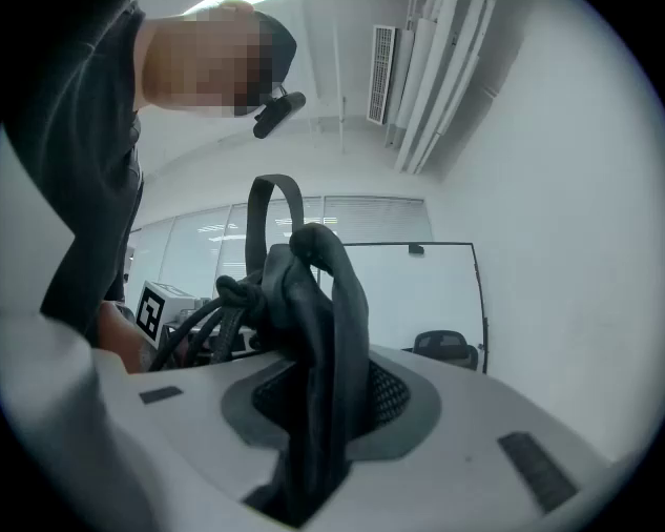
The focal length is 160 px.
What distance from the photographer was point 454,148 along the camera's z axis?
1190 mm

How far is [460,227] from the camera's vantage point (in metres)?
1.309

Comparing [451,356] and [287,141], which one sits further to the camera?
[287,141]

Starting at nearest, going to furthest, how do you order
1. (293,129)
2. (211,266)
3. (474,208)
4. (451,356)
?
(451,356) → (474,208) → (211,266) → (293,129)

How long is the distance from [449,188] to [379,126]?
1.306 meters

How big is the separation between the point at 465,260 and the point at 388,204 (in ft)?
3.051

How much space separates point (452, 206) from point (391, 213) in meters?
0.703

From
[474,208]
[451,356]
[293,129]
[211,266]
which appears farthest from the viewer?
[293,129]

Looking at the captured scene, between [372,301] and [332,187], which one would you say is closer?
[372,301]

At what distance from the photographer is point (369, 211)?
154.8 cm

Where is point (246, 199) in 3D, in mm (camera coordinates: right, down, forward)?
(-1019, -789, 1661)

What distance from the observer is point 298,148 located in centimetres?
179.7

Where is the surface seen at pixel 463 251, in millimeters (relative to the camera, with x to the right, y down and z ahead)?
(1008, -108, 1010)

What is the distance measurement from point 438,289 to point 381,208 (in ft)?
3.211

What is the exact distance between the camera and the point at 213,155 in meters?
1.926

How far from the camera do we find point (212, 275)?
1451mm

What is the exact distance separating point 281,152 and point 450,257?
2265 mm

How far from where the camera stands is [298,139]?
6.059ft

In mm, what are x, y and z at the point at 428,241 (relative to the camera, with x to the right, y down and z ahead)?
(959, -248, 1441)

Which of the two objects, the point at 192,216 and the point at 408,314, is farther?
the point at 192,216

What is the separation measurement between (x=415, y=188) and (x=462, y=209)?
1.848 feet

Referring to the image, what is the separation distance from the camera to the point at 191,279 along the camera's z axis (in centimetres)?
145.8

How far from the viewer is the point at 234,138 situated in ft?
5.871
